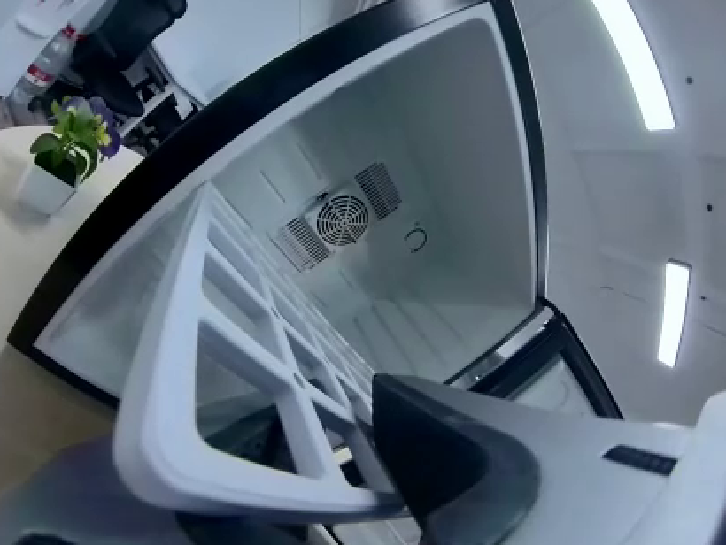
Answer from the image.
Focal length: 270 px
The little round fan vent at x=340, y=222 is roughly 3.3 in across.
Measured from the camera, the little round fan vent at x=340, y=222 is 15.6 in away.
